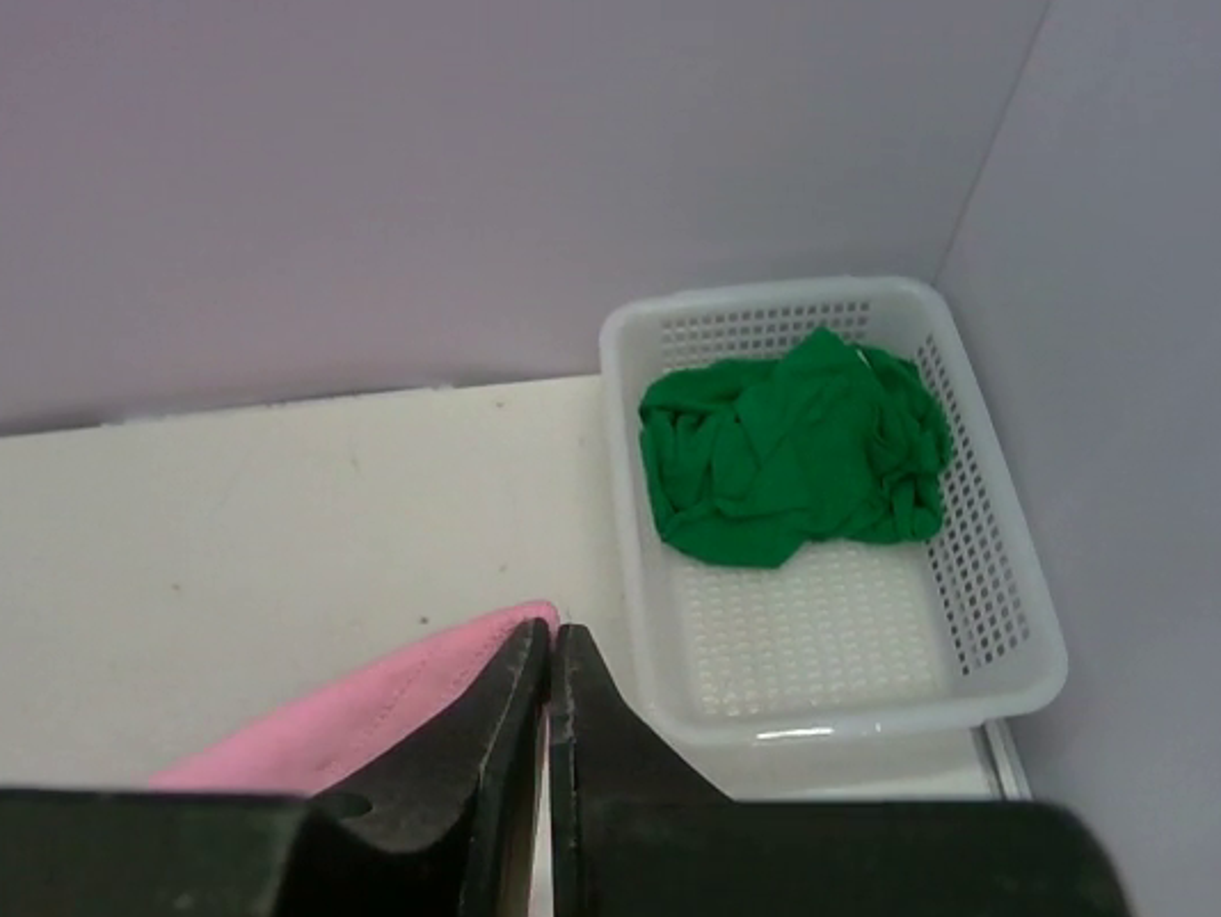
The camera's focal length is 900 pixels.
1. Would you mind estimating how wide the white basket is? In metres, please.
0.269
